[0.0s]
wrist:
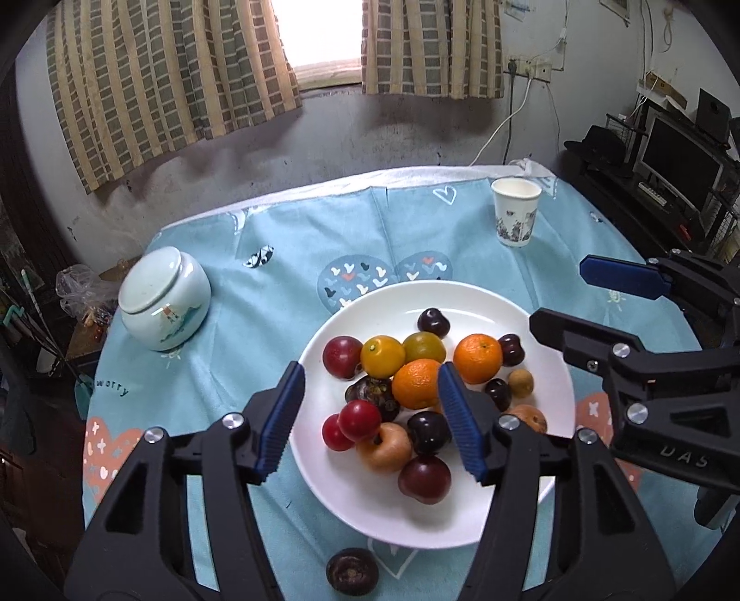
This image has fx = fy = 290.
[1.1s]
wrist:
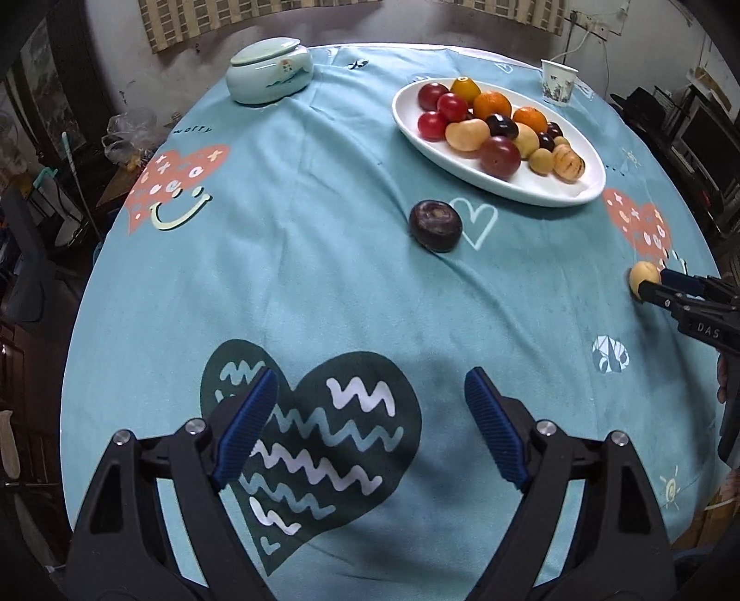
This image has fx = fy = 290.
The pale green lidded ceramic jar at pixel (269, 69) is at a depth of 0.279 meters.
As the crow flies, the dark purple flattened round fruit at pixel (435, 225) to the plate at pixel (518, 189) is 0.077 meters.
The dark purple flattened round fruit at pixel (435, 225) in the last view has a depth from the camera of 0.194 meters.
